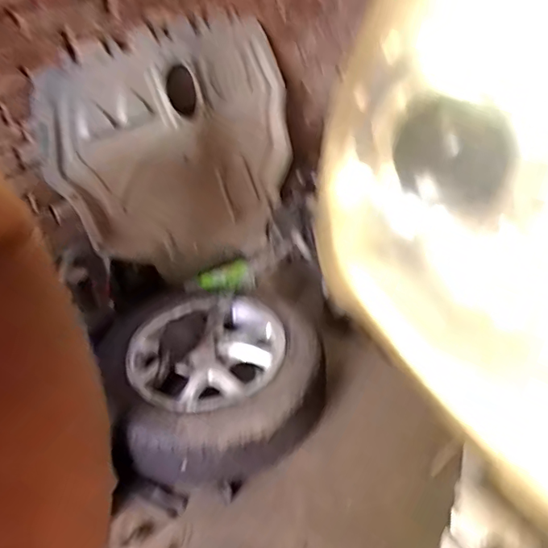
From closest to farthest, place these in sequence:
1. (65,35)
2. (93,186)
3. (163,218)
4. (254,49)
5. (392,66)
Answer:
1. (392,66)
2. (65,35)
3. (93,186)
4. (163,218)
5. (254,49)

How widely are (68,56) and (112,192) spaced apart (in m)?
0.376

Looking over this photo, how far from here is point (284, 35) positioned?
6.488ft

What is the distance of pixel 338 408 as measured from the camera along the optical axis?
4.303 ft

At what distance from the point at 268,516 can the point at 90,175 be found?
1.015 metres

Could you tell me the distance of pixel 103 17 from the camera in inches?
57.41

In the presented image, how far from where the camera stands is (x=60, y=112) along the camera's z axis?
141.8 cm

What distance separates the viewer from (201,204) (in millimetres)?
1778

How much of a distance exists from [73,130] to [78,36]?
24.1 cm

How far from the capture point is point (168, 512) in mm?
1162

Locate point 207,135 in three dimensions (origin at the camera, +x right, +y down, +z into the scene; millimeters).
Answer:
(-209, -435, 1718)

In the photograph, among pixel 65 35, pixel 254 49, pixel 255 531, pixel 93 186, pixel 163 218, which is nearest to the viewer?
pixel 255 531

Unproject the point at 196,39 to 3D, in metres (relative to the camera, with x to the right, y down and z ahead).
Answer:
(-0.246, -0.743, 1.724)

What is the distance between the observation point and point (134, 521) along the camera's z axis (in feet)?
3.748

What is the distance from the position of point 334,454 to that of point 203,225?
0.876 meters

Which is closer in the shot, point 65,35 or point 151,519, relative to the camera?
point 151,519

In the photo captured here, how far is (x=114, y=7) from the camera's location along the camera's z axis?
147.0cm

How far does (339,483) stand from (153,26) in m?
1.338

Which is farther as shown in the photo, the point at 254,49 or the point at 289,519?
the point at 254,49

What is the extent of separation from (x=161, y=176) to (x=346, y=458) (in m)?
0.978

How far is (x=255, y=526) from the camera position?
44.18 inches

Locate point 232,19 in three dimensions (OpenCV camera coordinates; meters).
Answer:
(-0.138, -0.845, 1.812)
